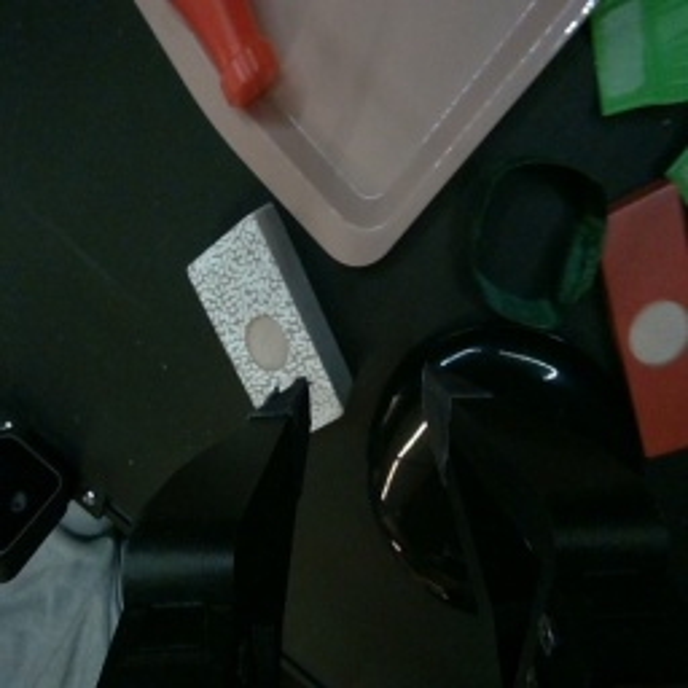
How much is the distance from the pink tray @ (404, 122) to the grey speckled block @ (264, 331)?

3.3 in

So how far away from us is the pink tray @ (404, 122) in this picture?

6.3 in

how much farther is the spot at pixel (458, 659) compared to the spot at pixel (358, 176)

2.5 in

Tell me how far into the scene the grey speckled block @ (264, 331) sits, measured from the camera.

7.1 in

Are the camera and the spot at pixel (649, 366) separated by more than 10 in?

nope

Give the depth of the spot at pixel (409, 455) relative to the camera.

7.0 in

